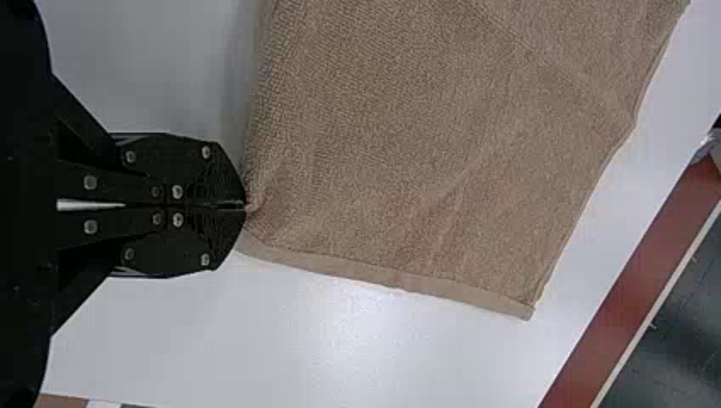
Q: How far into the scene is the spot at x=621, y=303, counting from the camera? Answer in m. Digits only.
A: 2.06
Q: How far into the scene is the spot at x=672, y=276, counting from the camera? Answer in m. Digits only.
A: 2.24
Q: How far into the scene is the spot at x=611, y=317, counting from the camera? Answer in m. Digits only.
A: 2.05
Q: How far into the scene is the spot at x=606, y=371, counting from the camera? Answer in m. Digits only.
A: 2.21
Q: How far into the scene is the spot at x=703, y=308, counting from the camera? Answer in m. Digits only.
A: 2.64
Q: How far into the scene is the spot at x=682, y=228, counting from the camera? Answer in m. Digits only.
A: 2.14
